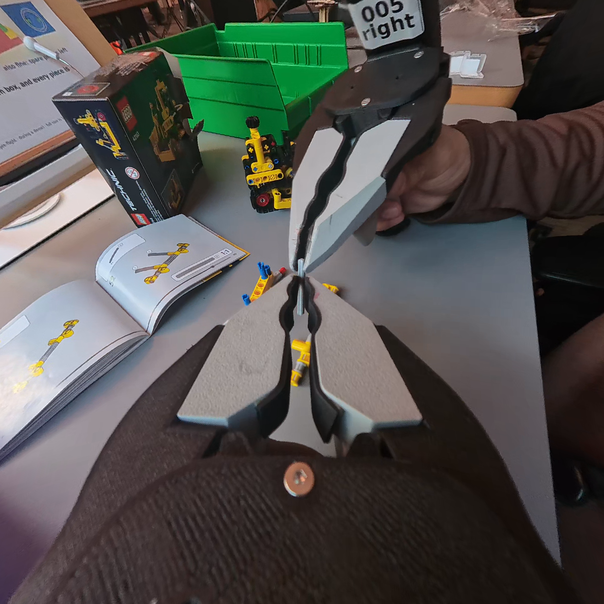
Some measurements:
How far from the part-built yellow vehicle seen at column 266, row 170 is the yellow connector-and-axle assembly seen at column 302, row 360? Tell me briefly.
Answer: Roughly 0.208 meters in a straight line.
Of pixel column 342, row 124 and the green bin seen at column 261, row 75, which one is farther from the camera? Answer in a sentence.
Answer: It's the green bin seen at column 261, row 75.
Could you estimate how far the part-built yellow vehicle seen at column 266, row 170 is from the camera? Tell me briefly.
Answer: Close to 0.272 meters.
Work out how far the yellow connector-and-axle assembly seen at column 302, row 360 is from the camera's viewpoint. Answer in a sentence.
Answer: The yellow connector-and-axle assembly seen at column 302, row 360 sits about 0.180 meters away.
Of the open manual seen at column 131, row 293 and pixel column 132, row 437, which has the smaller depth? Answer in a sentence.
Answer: That would be pixel column 132, row 437.
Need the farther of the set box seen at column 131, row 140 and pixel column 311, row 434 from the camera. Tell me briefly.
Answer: The set box seen at column 131, row 140, by depth.
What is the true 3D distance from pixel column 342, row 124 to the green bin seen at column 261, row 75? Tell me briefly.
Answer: Approximately 0.236 meters.
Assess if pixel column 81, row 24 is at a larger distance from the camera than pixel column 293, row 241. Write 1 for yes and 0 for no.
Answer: 1
